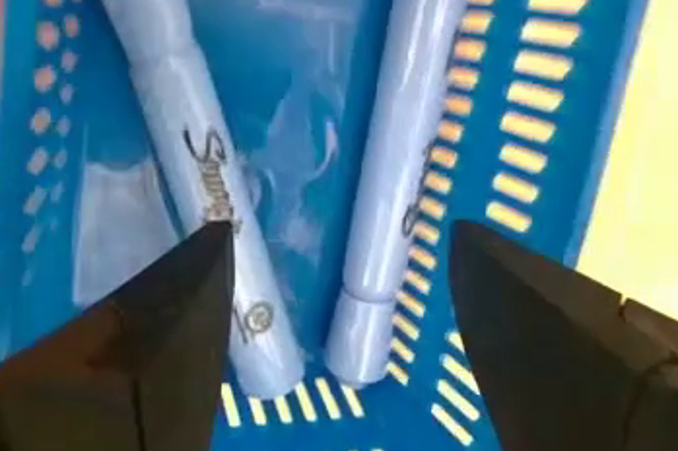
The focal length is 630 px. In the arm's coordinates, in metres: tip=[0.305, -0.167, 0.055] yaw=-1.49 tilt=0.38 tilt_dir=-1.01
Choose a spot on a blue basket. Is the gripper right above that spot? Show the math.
Blue basket: pixel (576, 20)
Where the gripper would land: (255, 180)
Error right in the picture: about 0.056 m
Error up in the picture: about 0.040 m
Picture right, in the arm's axes = (cos(yaw), sin(yaw)) = (cos(-1.49), sin(-1.49)) = (0.081, -0.997)
Picture up, in the arm's axes = (-sin(yaw), cos(yaw)) = (0.997, 0.081)
Move = error right * picture right + error up * picture up = 0.056 * (0.081, -0.997) + 0.040 * (0.997, 0.081) = (0.044, -0.053) m
Goal = tip + move = (0.305, -0.167) + (0.044, -0.053) = (0.349, -0.220) m
Length of the move = sqrt(0.044^2 + (-0.053)^2) = 0.069 m
Lined up (within 0.02 m)? 0.069 >= 0.02, so no
